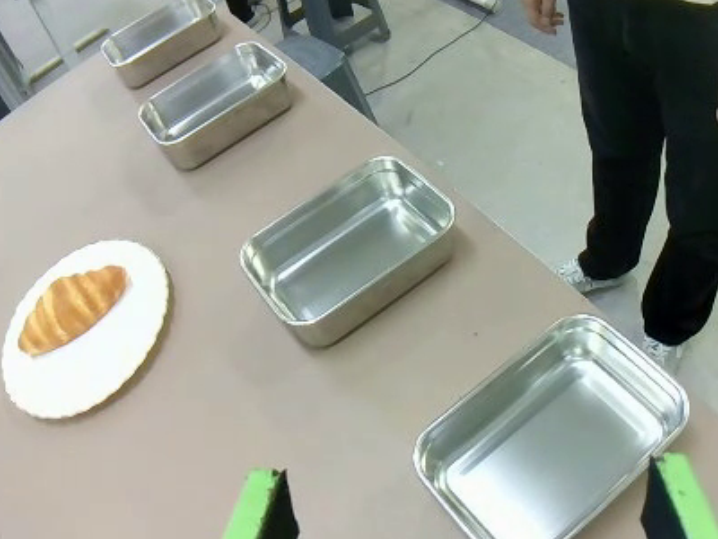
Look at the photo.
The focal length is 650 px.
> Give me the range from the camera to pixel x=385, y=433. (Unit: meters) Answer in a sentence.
Pixel x=385, y=433 has a depth from the camera of 0.519 meters.
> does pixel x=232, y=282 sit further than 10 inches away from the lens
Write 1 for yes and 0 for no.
1
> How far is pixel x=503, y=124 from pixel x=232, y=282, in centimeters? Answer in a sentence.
In the real scene, pixel x=503, y=124 and pixel x=232, y=282 are separated by 159.4 centimeters, point to point.
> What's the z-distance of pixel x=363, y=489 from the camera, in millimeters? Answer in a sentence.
The camera sees pixel x=363, y=489 at a depth of 494 millimeters.
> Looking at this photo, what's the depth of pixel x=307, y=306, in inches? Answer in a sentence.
Measured from the camera, pixel x=307, y=306 is 24.1 inches away.
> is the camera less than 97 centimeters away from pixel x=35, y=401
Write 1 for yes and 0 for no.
1
